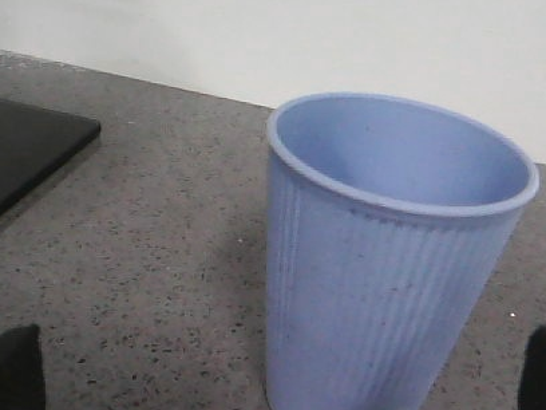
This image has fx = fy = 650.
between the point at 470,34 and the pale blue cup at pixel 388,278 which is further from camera Looks like the point at 470,34.
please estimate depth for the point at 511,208 It's roughly 16 centimetres from the lens.
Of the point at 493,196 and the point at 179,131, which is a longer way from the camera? I think the point at 179,131.
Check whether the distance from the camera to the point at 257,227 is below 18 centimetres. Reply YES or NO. NO
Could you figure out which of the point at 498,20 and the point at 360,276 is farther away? The point at 498,20 is more distant.
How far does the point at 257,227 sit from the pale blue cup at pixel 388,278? Roughly 18 centimetres.
